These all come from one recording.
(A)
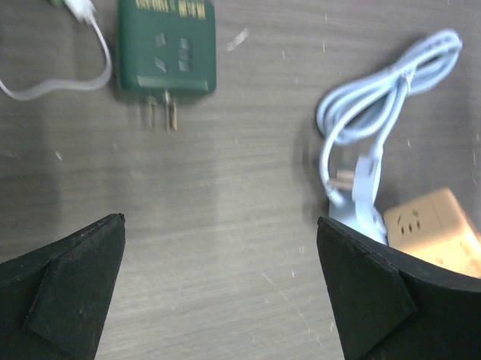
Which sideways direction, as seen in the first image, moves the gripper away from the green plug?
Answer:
right
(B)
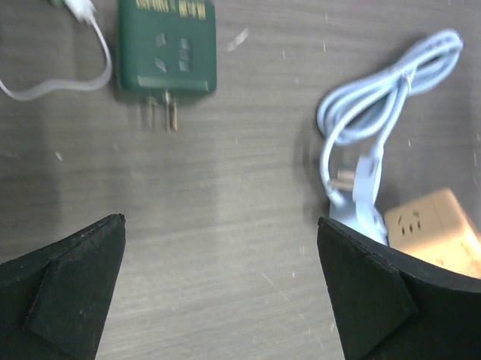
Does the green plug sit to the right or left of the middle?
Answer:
left
